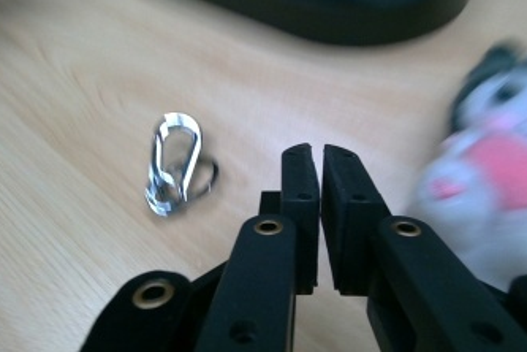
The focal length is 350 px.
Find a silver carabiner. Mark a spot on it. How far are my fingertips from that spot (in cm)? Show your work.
Where the fingertips would meet: pixel (314, 181), depth ~ 11.2 cm
Silver carabiner: pixel (170, 175), depth ~ 16.5 cm
Forward = object depth - fingertip depth = 16.5 - 11.2 = 5.3 cm
Right of the fingertips ~ -6.5 cm
Down from the fingertips ~ 0.0 cm
Straight-line distance = sqrt(forward**2 + right**2 + down**2) = sqrt(5.3**2 + (-6.5)**2 + 0.0**2) = 8.4 cm
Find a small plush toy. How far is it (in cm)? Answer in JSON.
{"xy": [519, 203], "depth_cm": 10.2}
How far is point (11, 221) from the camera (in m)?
0.164
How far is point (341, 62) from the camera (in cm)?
20.0
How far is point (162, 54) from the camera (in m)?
0.222
